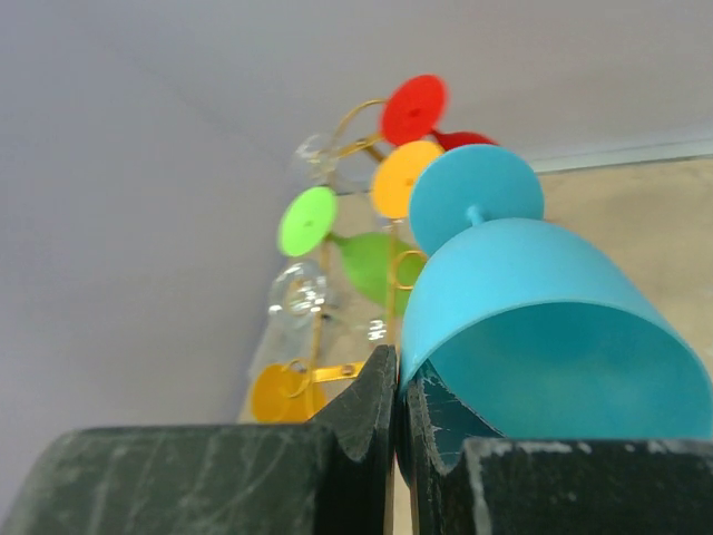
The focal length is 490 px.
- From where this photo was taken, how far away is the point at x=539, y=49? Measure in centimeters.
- approximately 55.1 cm
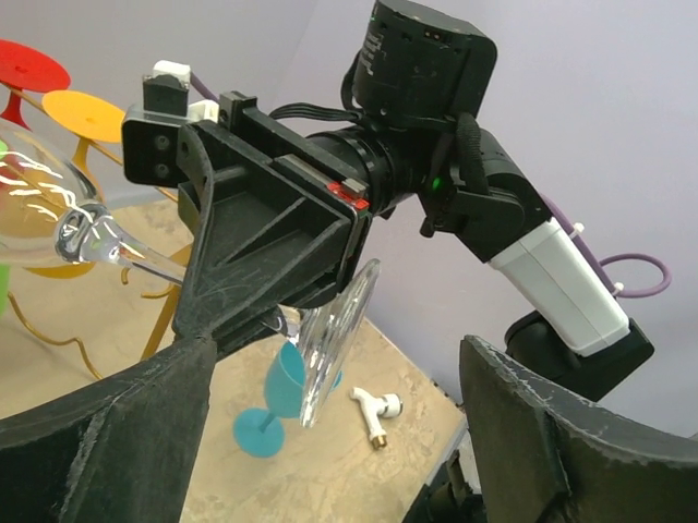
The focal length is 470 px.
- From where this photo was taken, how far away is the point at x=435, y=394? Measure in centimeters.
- approximately 91.0 cm
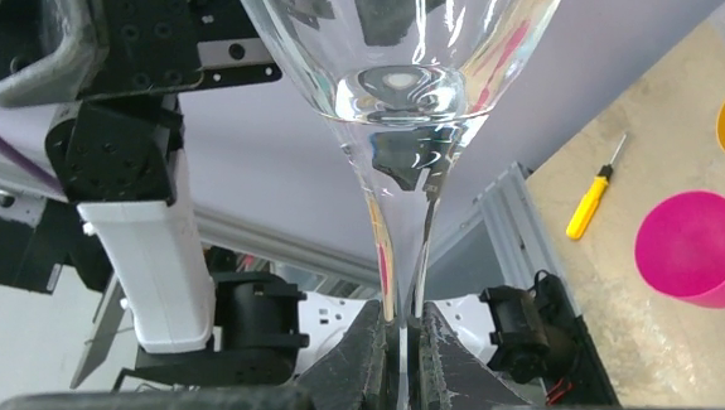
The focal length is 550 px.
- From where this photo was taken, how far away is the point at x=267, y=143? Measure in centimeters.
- approximately 72.9 cm
